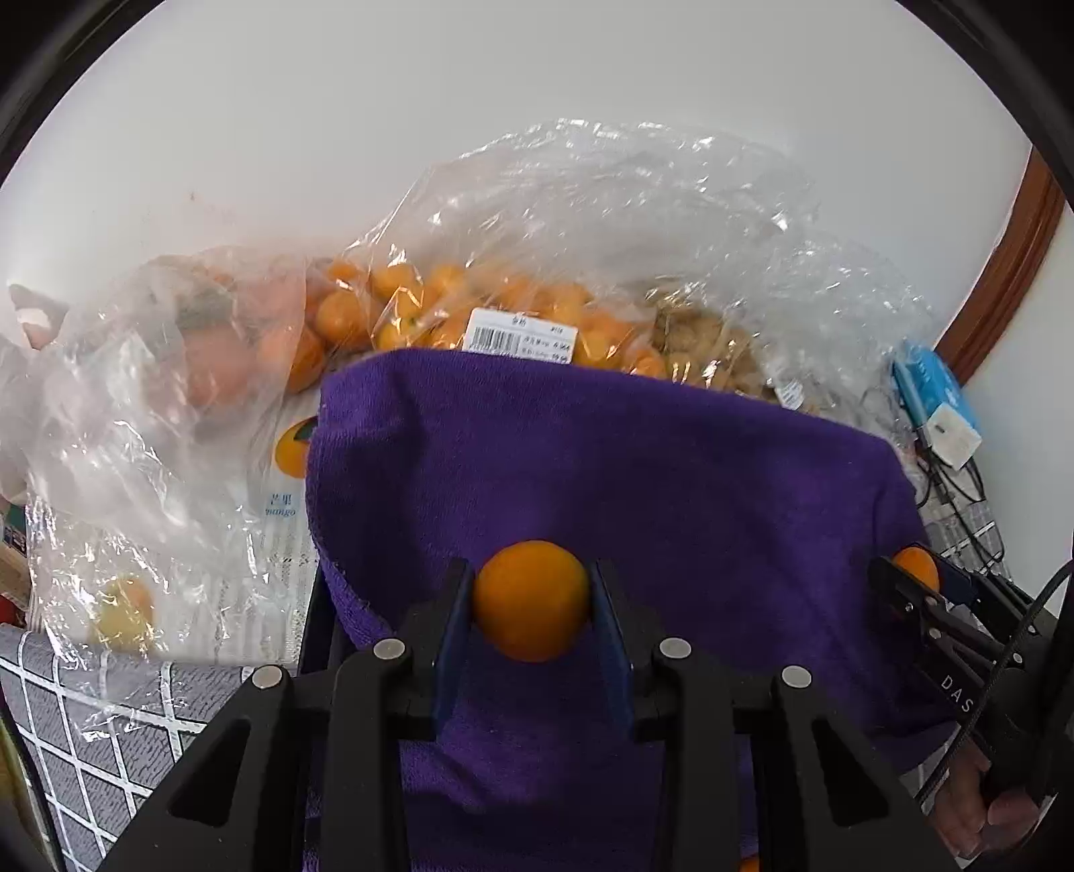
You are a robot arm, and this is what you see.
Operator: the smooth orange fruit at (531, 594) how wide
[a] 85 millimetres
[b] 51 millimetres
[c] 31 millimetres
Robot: [c]
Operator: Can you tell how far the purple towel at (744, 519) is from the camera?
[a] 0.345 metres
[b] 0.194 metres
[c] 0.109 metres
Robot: [b]
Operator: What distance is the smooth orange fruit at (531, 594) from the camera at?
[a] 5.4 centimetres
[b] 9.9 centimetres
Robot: [b]
